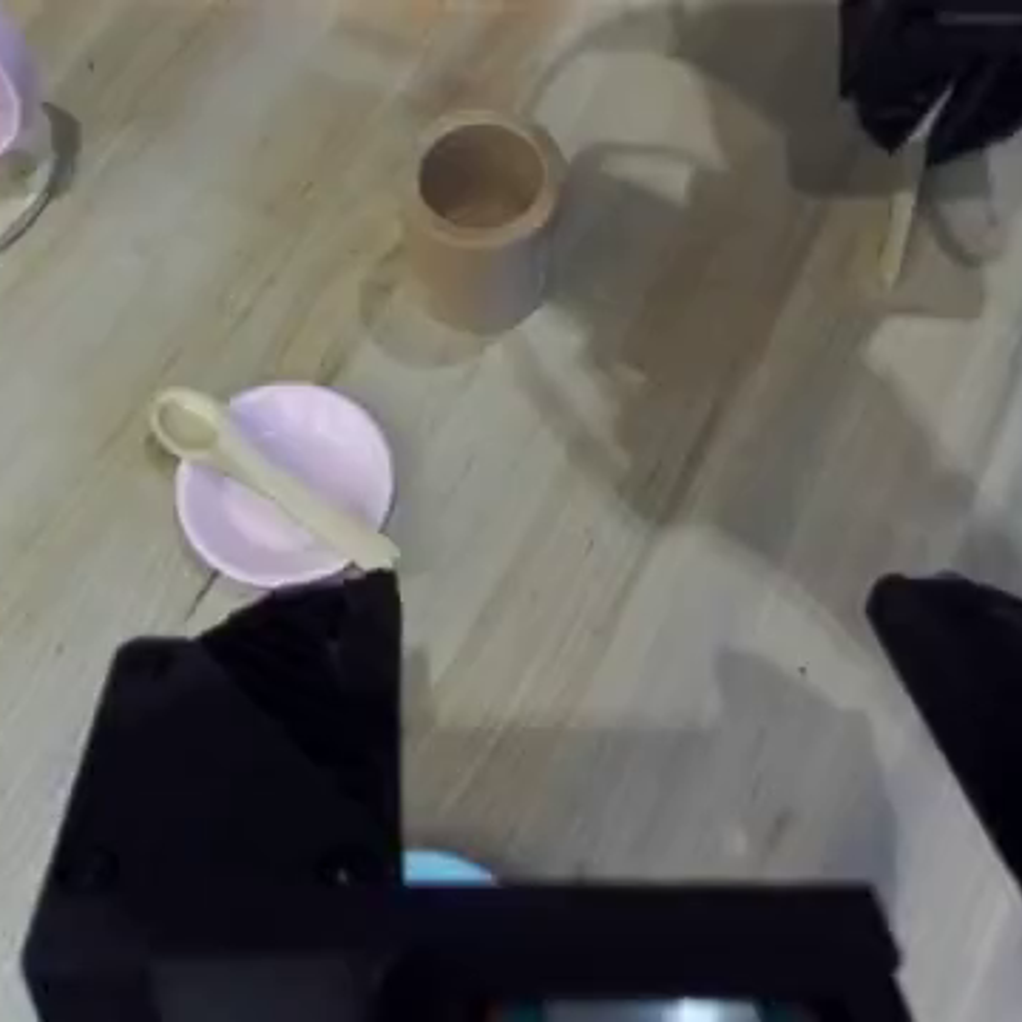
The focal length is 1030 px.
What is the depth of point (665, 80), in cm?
43.8
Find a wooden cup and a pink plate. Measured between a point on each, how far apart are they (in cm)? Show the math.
Wooden cup: pixel (484, 197), depth ≈ 39.0 cm
Pink plate: pixel (308, 427), depth ≈ 38.6 cm
Gap in the image plane ≈ 10.9 cm
Depth gap = 39.0 - 38.6 = 0.4 cm
Total distance = √(gap in the image plane² + depth gap²) = √(10.9² + 0.4²) = 10.9 cm
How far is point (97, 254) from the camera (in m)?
0.42
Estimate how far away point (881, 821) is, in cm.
33.6
